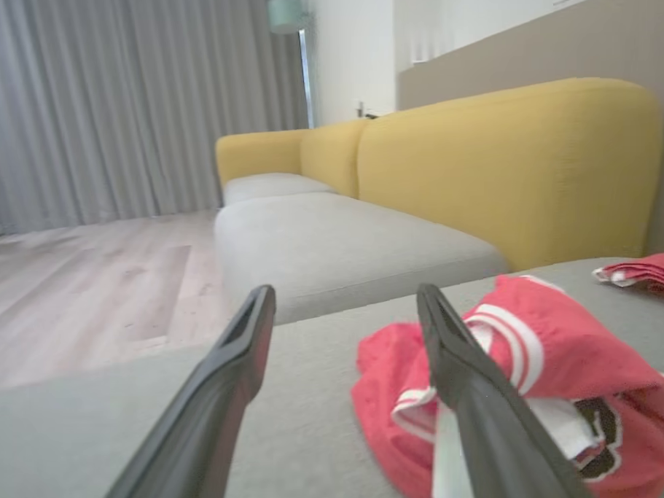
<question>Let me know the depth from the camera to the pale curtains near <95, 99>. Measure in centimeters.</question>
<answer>Around 311.5 cm</answer>
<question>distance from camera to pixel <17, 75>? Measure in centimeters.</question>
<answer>Around 291.0 cm</answer>
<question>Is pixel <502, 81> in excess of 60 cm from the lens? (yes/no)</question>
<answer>Yes</answer>
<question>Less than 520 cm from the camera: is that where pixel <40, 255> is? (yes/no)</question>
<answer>Yes</answer>
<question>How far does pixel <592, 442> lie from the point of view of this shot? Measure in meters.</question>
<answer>Around 0.169 m</answer>
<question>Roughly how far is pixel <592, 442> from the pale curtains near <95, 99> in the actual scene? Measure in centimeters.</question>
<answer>Around 389.7 cm</answer>
